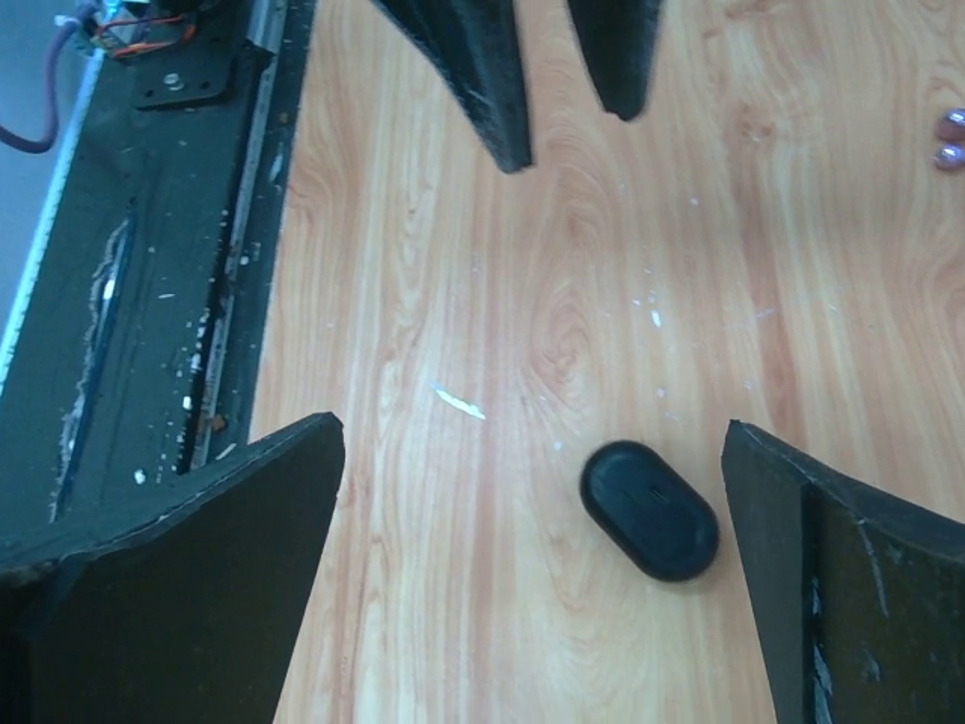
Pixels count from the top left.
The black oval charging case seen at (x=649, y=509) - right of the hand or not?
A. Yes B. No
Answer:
A.
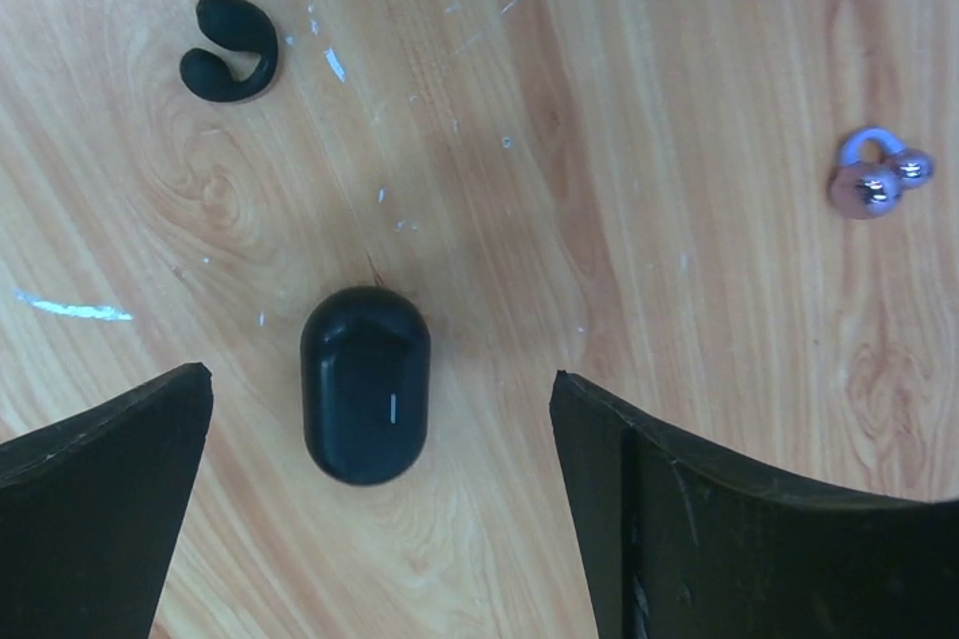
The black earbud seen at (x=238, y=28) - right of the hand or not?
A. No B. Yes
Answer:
A.
